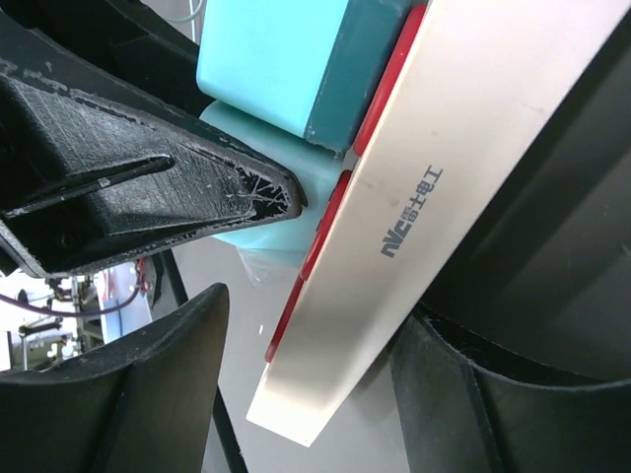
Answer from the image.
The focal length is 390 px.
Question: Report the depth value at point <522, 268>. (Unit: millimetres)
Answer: I'd say 108 millimetres.

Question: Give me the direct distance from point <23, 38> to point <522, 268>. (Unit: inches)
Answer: Just about 5.5 inches.

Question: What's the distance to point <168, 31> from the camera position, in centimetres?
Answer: About 12.5 centimetres from the camera.

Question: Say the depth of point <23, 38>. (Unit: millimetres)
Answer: Maybe 89 millimetres.

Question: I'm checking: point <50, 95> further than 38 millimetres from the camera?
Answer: yes

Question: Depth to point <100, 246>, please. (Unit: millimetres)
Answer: It's 119 millimetres away.

